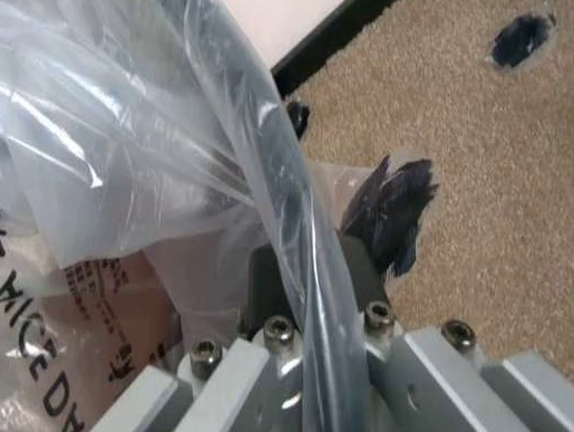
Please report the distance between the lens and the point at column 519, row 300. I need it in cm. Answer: 35.9 centimetres.
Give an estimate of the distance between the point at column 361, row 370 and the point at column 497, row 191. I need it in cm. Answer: 36.4 centimetres.
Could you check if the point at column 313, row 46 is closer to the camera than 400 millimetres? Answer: Nope.
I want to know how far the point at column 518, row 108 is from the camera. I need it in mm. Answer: 405 millimetres.
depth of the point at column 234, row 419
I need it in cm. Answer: 6.5 centimetres.
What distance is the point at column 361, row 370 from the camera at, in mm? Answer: 93 millimetres.
